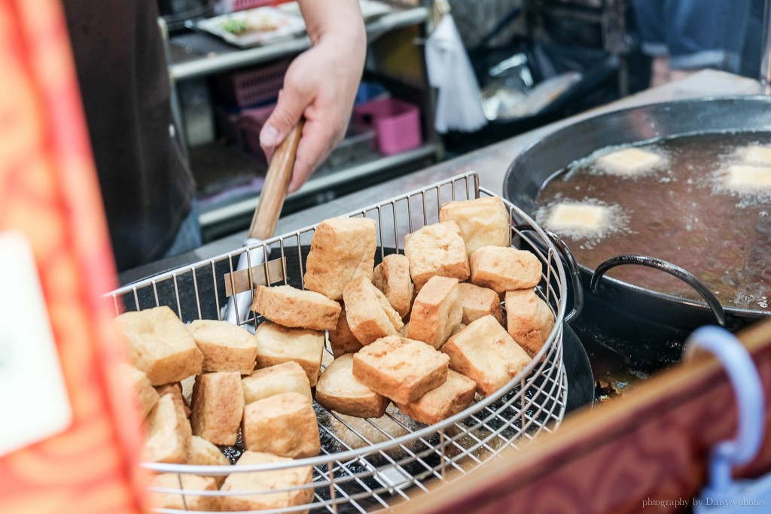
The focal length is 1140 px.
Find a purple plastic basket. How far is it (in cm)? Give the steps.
Pixel: (391, 124)
Edges: (358, 104), (421, 141)
Apparent span = √((421 − 358)² + (141 − 104)²) = 73 px
True span ≈ 16.2 cm
Depth = focal length × true span / apparent span = 1140 × 16.2 / 73 = 253.0 cm
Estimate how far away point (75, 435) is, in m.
0.983
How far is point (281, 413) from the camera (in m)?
1.222
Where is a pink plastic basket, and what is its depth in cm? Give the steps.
Pixel: (252, 84)
Edges: (218, 94), (285, 72)
Apparent span = √((285 − 218)² + (94 − 72)²) = 71 px
True span ≈ 15.1 cm
Depth = focal length × true span / apparent span = 1140 × 15.1 / 71 = 242.5 cm
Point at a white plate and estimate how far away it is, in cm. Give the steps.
Pixel: (259, 25)
Edges: (198, 28), (304, 25)
Apparent span = √((304 − 198)² + (28 − 25)²) = 106 px
True span ≈ 21.9 cm
Depth = focal length × true span / apparent span = 1140 × 21.9 / 106 = 235.5 cm
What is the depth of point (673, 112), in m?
1.731
